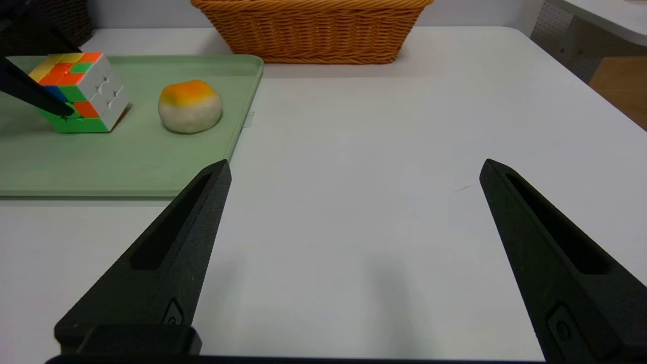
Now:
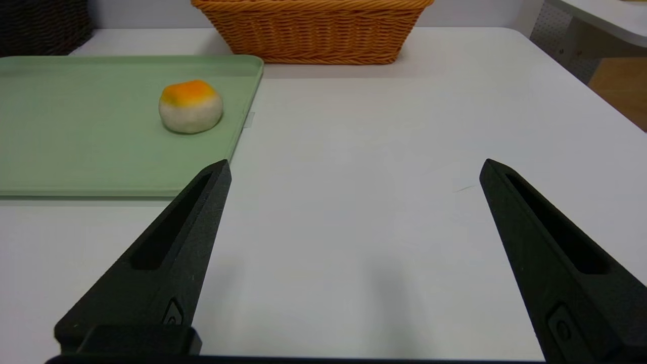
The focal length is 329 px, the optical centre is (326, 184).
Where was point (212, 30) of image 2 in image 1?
[212, 30]
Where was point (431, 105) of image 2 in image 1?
[432, 104]
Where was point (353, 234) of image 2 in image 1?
[353, 234]
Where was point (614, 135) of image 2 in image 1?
[615, 135]
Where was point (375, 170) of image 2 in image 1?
[375, 170]
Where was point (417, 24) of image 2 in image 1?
[417, 23]
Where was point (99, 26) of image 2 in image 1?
[99, 26]
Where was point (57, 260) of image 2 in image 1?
[56, 260]
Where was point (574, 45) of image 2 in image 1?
[575, 44]
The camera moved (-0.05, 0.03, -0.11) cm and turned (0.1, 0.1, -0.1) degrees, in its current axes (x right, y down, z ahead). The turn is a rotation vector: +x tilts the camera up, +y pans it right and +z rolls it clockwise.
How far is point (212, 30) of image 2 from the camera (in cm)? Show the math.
In image 1: (212, 30)
Lens distortion: small
With the camera's turn undone = (212, 30) rotated by (-0.1, -0.1, 0.1) degrees = (212, 30)
Shift in x = 212 − 212 = 0 px, too small to triangulate
Estimated depth ≈ 56.8 cm
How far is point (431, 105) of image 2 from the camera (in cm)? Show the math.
In image 1: (432, 104)
Lens distortion: small
With the camera's turn undone = (432, 104) rotated by (-0.1, -0.1, 0.1) degrees = (431, 105)
Shift in x = 431 − 431 = 0 px, too small to triangulate
Estimated depth ≈ 37.5 cm
